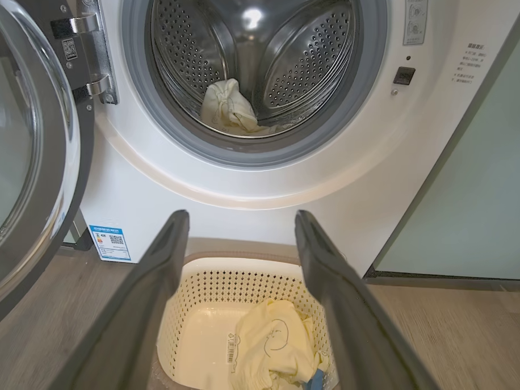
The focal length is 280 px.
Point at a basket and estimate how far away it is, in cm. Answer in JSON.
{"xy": [226, 284], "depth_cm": 56.9}
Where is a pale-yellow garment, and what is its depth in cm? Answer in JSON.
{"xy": [276, 356], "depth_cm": 45.6}
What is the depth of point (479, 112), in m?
0.365
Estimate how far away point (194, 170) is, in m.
0.478
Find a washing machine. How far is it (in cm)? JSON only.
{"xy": [357, 58], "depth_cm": 35.5}
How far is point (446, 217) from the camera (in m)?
0.495
